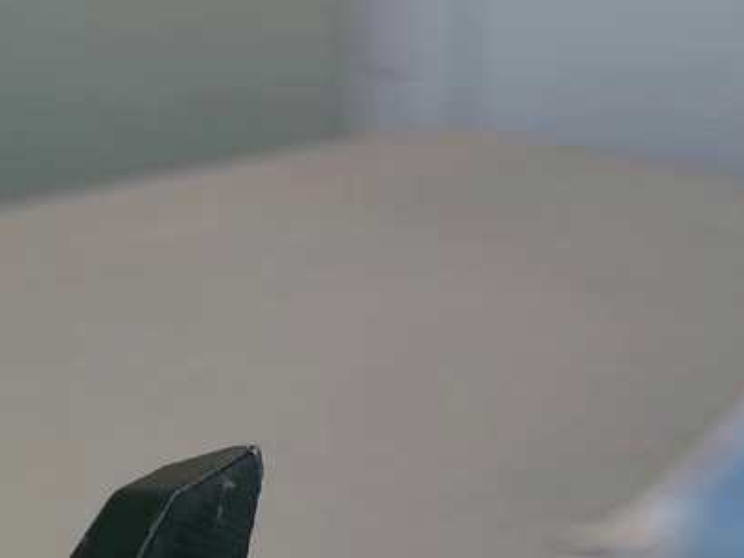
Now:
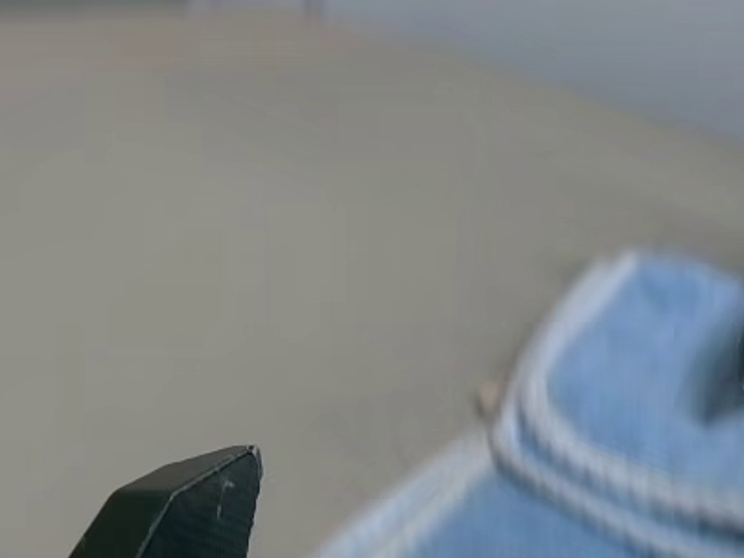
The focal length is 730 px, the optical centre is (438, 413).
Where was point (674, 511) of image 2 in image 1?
out of view
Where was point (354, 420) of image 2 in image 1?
[570, 493]
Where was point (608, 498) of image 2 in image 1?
out of view
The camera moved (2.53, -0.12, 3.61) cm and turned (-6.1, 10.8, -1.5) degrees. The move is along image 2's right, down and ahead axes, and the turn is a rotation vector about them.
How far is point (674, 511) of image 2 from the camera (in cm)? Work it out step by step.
Match in image 1: out of view, so can't triangulate
Estimated depth ≈ 21.7 cm
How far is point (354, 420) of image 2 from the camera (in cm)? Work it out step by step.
Match in image 1: (570, 493)
Lens distortion: small
With the camera's turn undone = (570, 493) rotated by (6.1, -10.8, 1.5) degrees = (429, 416)
Parallax in x = 429 − 354 = 75 px
Pixels from centre = 429 − 438 = -9 px
Depth = (focal length × move right − pixels from centre × move ahead) ÷ parallax = (730 × 2.53 − (-9) × 3.61) ÷ 75 = (1846.9 − (-32.49)) ÷ 75 = 1879.39 ÷ 75 = 25.1 cm
